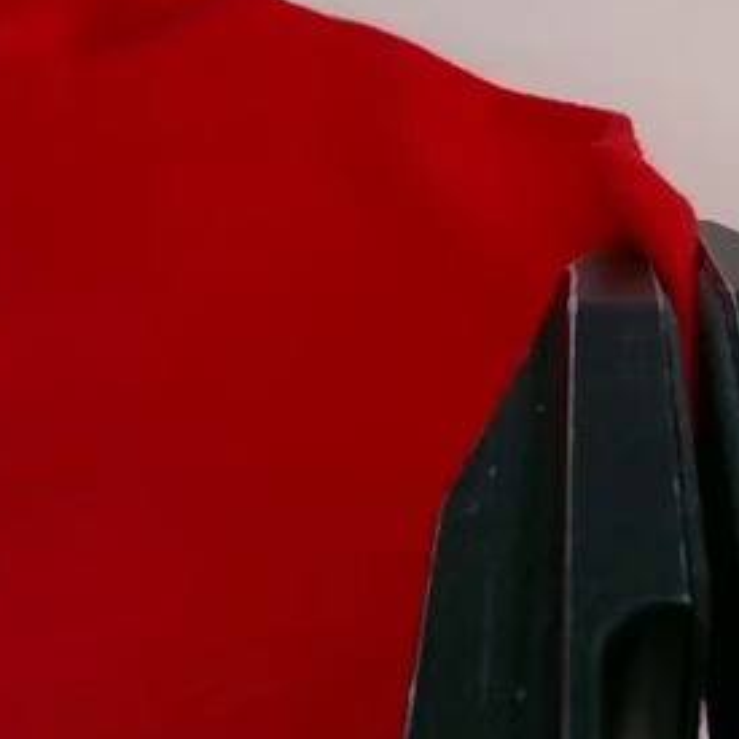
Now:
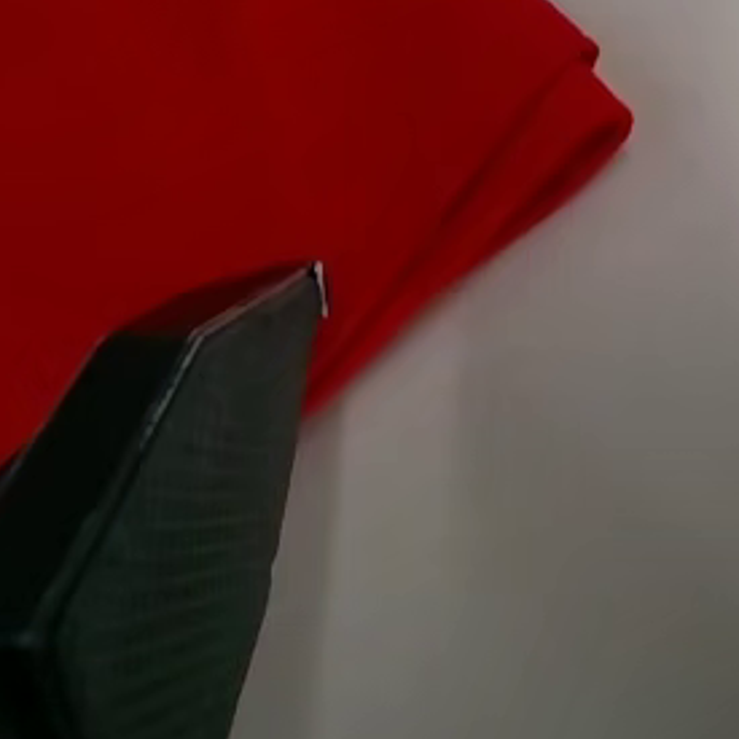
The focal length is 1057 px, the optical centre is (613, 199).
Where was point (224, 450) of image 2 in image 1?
on the gripper
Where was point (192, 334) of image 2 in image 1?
on the gripper
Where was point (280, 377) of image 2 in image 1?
on the gripper
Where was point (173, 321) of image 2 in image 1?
on the gripper
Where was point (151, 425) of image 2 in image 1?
on the gripper
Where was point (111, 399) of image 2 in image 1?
on the gripper
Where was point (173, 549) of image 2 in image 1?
on the gripper
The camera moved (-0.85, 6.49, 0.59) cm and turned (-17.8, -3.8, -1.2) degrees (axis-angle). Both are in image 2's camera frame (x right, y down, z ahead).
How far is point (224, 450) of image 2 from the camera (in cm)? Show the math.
In image 1: it moves with the camera, so can't triangulate
Depth ≈ 7.5 cm
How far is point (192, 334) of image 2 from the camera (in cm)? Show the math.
In image 1: it moves with the camera, so can't triangulate
Depth ≈ 7.2 cm
